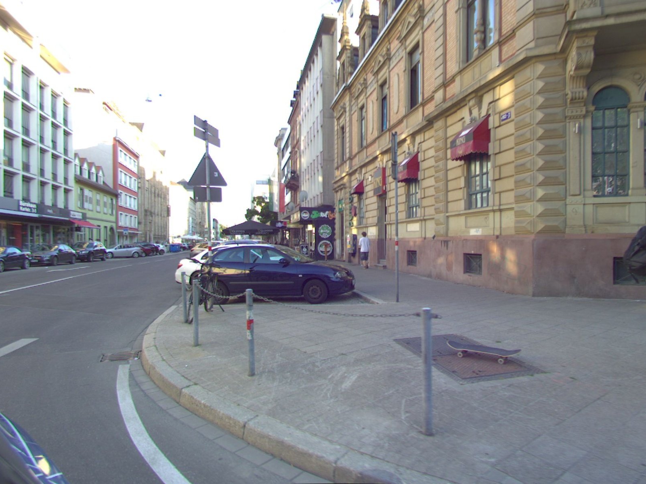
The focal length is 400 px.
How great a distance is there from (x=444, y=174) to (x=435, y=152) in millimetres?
1272

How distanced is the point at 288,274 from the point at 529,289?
5358 mm

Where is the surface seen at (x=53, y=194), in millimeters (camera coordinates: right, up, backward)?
(-26314, 4505, -40724)

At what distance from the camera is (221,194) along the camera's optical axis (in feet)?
29.2

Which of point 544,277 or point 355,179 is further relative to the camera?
point 355,179

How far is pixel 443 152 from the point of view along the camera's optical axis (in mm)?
12267

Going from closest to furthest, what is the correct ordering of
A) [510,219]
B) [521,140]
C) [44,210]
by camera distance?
[521,140] → [510,219] → [44,210]

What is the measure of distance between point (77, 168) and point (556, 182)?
168ft

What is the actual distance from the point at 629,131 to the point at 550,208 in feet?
6.97

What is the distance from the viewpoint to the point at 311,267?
9.44 meters

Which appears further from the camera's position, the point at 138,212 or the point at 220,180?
the point at 138,212

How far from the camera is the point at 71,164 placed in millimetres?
42916

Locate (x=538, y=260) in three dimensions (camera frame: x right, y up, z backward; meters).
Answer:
(4.57, -0.38, -8.35)

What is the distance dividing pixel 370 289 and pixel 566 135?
18.2 feet

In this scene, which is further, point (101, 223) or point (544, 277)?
point (101, 223)

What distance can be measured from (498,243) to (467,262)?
1.63 meters

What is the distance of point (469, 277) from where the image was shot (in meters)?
10.8

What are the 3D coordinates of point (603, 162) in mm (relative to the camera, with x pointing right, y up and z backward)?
(5772, 1593, -8041)

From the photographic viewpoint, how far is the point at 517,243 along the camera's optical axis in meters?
8.95

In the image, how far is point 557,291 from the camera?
8197mm

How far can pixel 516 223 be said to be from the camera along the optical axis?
8898mm

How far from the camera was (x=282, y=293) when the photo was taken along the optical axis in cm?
953

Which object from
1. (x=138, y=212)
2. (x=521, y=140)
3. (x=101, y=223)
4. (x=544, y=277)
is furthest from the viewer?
(x=138, y=212)
